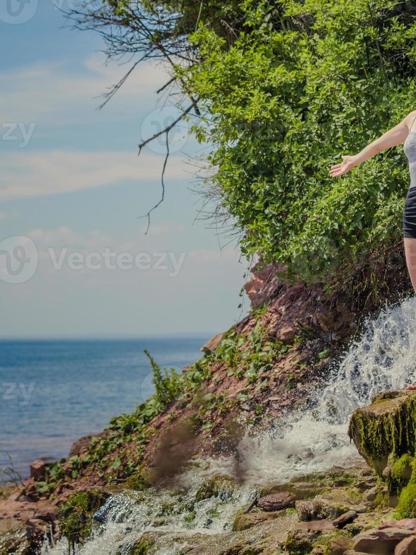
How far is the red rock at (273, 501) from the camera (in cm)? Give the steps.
Edge pixels: (255, 504), (295, 499)
Actual size ≈ 34.0 cm
Size in the image = √((295 − 255)² + (504 − 499)²) = 40 px
Focal length ≈ 680 px
Distance from the camera = focal length × actual size ÷ size in the image = 680 × 34.0 ÷ 40 = 578.0 cm
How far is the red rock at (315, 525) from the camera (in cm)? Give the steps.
Edge pixels: (295, 525), (335, 525)
Actual size ≈ 28.1 cm
Size in the image = 335 − 295 = 40 px
Distance from the camera = focal length × actual size ÷ size in the image = 680 × 28.1 ÷ 40 = 477.7 cm
